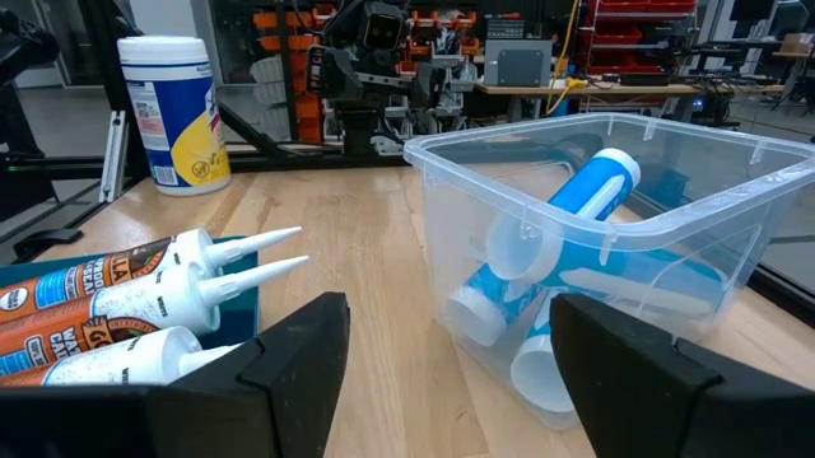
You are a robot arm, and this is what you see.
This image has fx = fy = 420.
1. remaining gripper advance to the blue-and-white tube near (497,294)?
14.2 cm
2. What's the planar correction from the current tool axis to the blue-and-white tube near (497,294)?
4.6 cm right, 7.7 cm down
